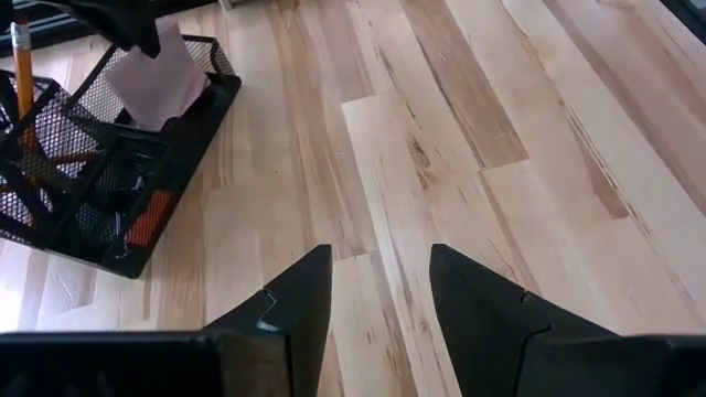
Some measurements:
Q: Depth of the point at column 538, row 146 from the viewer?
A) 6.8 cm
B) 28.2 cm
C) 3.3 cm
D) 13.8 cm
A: B)
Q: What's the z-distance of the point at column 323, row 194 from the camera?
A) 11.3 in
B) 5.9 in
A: A)
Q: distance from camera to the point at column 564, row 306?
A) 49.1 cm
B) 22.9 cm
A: B)
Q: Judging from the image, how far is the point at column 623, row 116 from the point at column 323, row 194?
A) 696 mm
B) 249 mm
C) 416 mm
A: B)
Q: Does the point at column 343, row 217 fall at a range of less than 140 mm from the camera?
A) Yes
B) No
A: B)
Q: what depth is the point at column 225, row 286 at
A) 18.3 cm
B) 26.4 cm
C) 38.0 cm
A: B)
